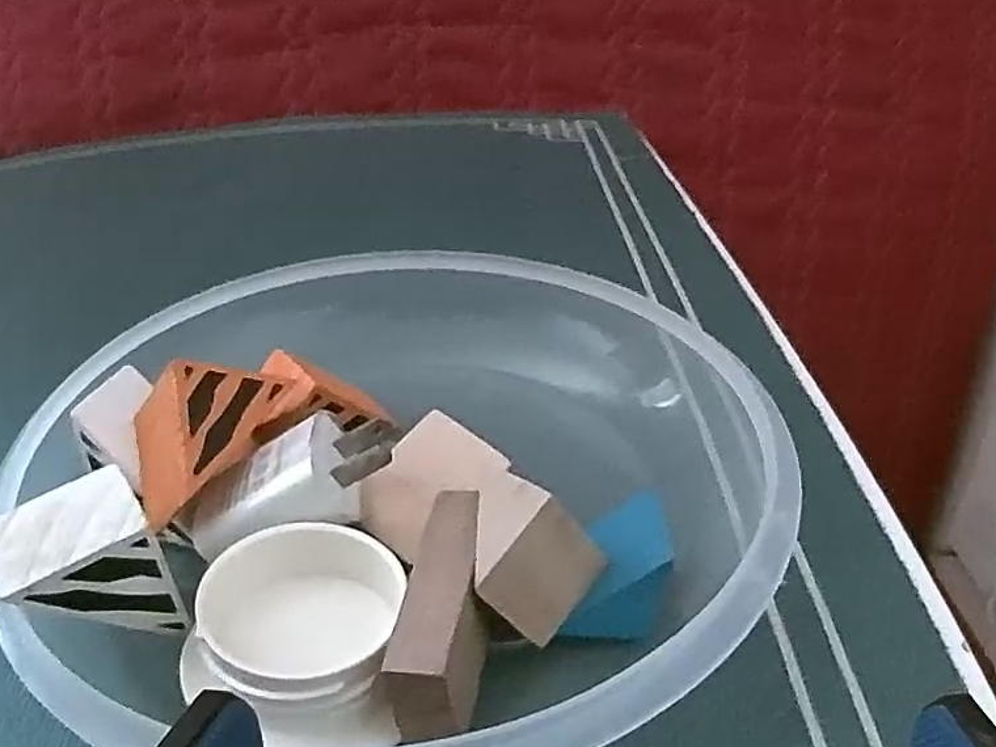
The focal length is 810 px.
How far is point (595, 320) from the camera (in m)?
0.281
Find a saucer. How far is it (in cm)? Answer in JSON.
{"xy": [306, 600], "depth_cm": 17.7}
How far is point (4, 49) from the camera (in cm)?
52.9
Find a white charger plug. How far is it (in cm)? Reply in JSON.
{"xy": [279, 482], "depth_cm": 18.9}
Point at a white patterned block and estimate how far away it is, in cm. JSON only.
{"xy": [70, 535], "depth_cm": 15.7}
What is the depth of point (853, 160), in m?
0.728
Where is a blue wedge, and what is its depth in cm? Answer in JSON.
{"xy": [627, 574], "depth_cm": 19.0}
